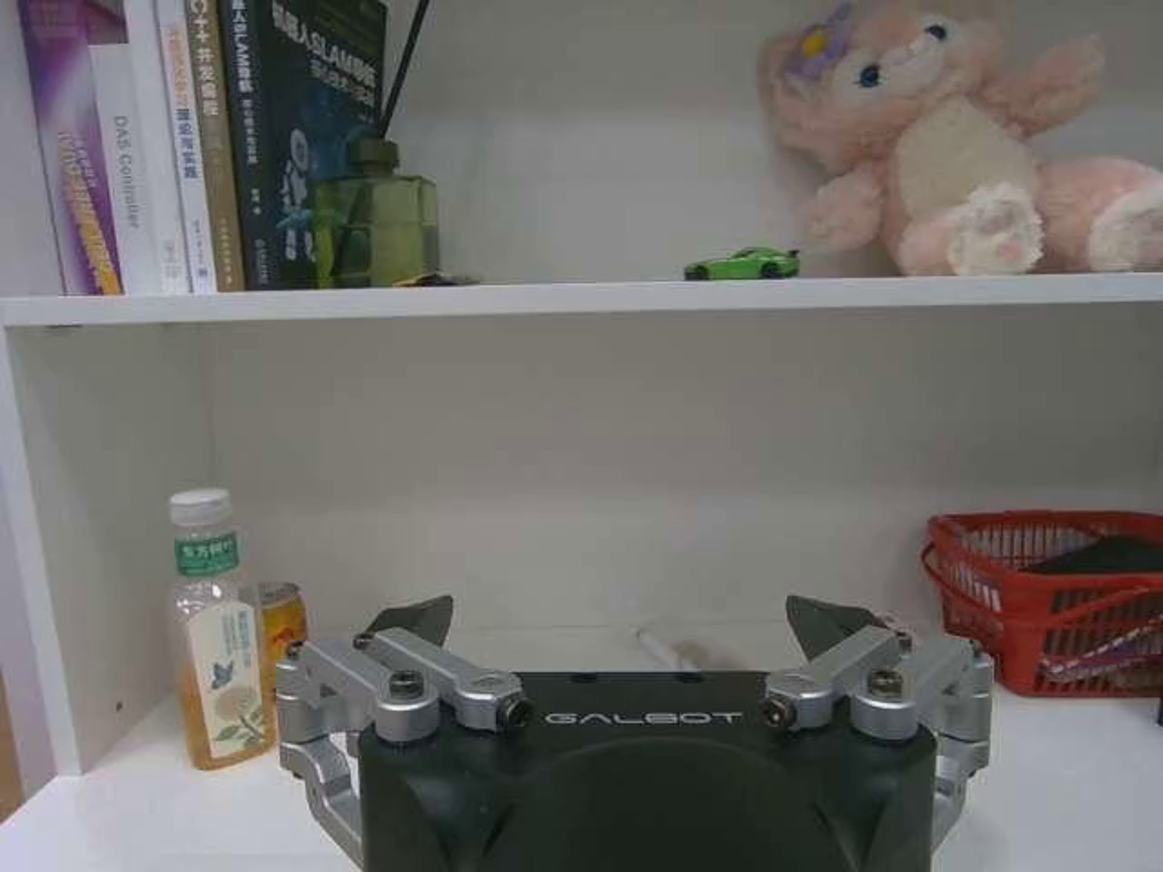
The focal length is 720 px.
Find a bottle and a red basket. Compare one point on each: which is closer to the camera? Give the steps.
Bottle: at (215, 616), depth: about 51.0 cm
Red basket: at (1063, 634), depth: about 57.4 cm
Compare the depths: 51.0 < 57.4
Answer: bottle
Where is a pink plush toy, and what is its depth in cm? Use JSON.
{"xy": [891, 91], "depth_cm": 56.9}
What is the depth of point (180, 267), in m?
0.505
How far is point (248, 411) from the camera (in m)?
0.712
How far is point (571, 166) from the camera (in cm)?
67.0
